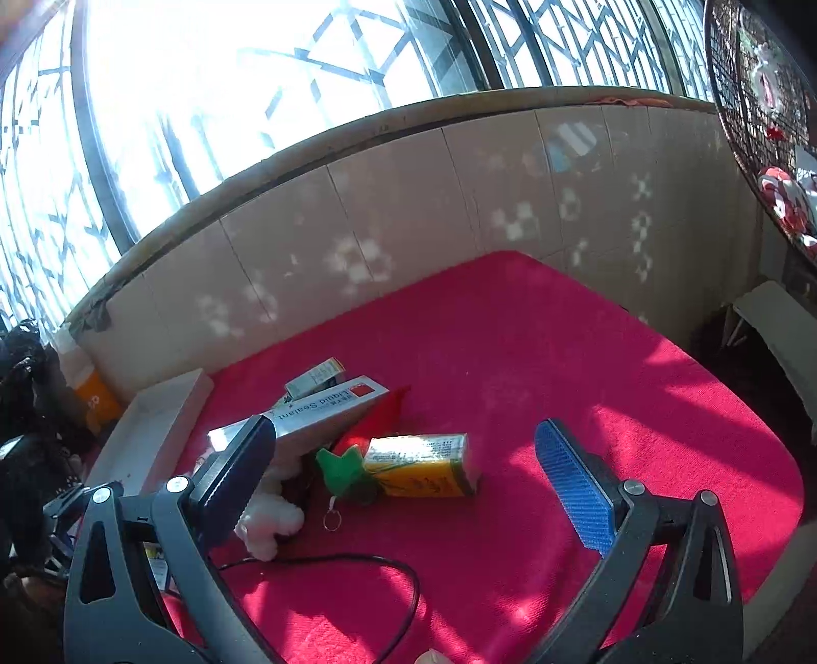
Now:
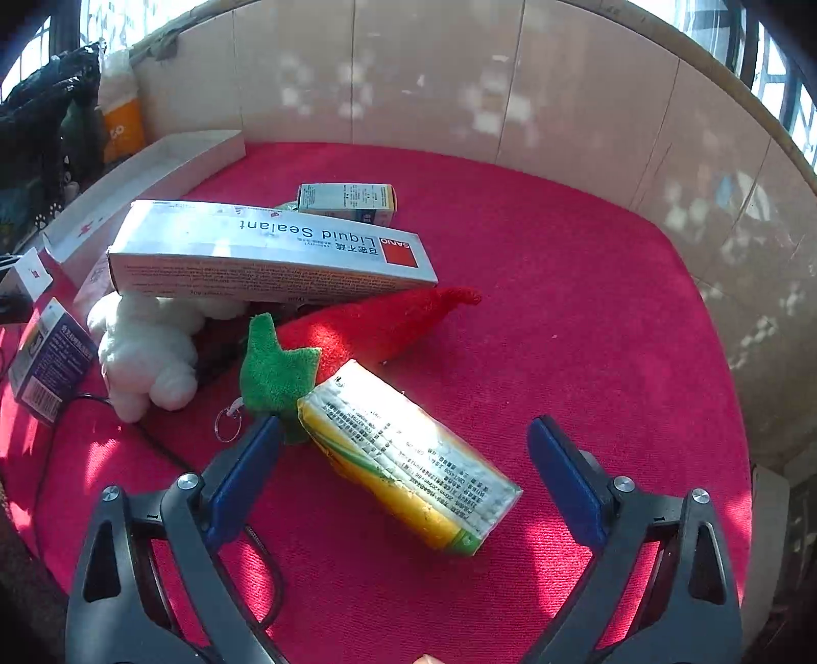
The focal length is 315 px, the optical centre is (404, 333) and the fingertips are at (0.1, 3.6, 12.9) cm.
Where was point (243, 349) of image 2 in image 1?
[319, 474]
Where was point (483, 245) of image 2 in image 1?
[401, 356]
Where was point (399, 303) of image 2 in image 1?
[376, 410]
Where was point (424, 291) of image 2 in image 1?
[385, 398]
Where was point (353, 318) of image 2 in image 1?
[360, 428]
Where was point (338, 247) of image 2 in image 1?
[332, 403]
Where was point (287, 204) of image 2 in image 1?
[278, 402]
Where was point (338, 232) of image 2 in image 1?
[326, 397]
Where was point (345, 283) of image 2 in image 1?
[346, 417]
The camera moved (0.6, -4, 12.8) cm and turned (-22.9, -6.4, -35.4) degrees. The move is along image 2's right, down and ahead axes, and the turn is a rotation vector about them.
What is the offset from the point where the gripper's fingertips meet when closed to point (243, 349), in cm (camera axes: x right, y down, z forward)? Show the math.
Same point in image 1: (319, 474)
Lens distortion: too large to triangulate
Depth ≈ 16.6 cm
Right of the camera ≈ -9.4 cm
Down from the camera ≈ 0.9 cm
Offset = (right, down, depth) - fingertips = (-9.4, 0.9, 16.6) - (0.1, 3.6, 12.9) = (-9.5, -2.7, 3.7) cm
Would the fingertips close on that exact spot? no
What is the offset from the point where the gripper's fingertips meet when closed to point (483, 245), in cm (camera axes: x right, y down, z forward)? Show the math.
Same point in image 1: (401, 356)
Lens distortion: too large to triangulate
Depth ≈ 23.8 cm
Right of the camera ≈ 6.2 cm
Down from the camera ≈ -6.9 cm
Offset = (right, down, depth) - fingertips = (6.2, -6.9, 23.8) - (0.1, 3.6, 12.9) = (6.1, -10.5, 10.9) cm
Would the fingertips close on that exact spot? no
